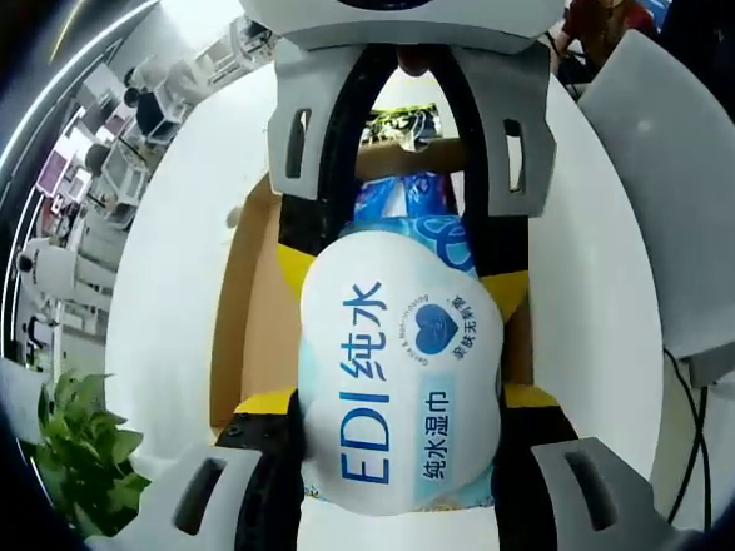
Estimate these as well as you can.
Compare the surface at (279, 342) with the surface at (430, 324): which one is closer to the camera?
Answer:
The surface at (430, 324).
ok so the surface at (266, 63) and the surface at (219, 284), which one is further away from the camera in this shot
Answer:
The surface at (266, 63).
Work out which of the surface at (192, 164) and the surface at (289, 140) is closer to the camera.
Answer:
The surface at (289, 140).
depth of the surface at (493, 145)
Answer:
68 millimetres.
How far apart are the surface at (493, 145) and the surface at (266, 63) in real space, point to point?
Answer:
4007 millimetres.
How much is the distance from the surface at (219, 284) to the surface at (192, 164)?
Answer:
427 millimetres.
